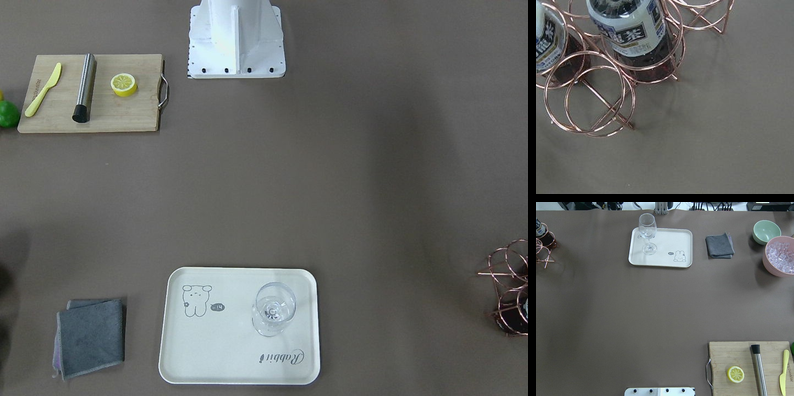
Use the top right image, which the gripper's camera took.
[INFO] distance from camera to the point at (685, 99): 43.1 cm.
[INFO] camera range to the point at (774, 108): 42.1 cm.
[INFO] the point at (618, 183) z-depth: 41.4 cm.
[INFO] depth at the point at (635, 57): 33.8 cm.
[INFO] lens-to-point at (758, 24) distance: 44.5 cm.
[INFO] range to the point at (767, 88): 42.7 cm.
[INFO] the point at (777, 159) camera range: 40.9 cm.
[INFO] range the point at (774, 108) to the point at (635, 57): 19.7 cm.
